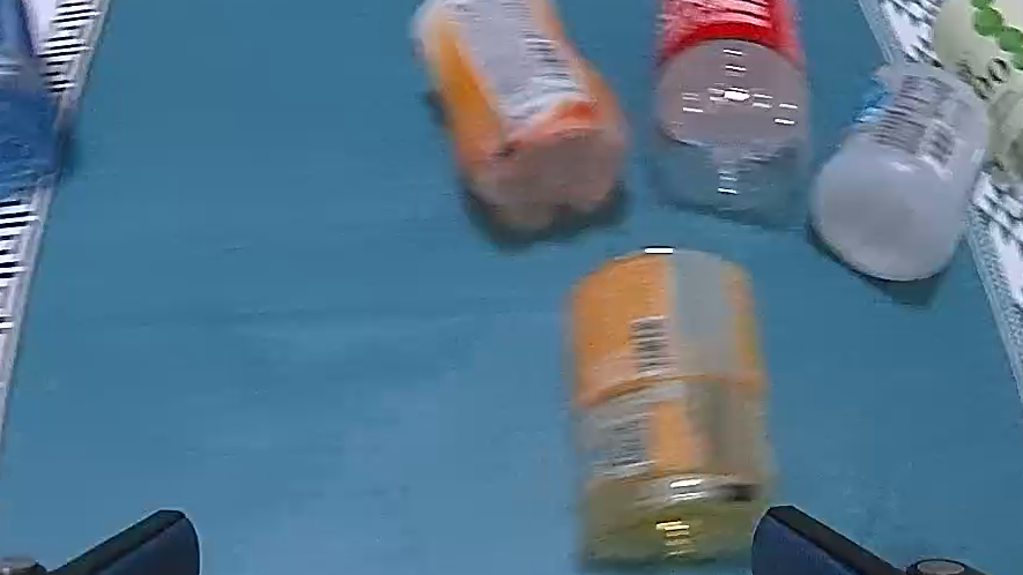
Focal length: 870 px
Using clock directions with 12 straight ahead, is the yellow-labelled cup nearer 9 o'clock or 3 o'clock for someone in front of the camera facing it?
A: 3 o'clock
B: 9 o'clock
Answer:
B: 9 o'clock
Would the test x < width / 2 evaluate to true for the yellow-labelled cup?
A: no
B: yes
Answer:
A: no
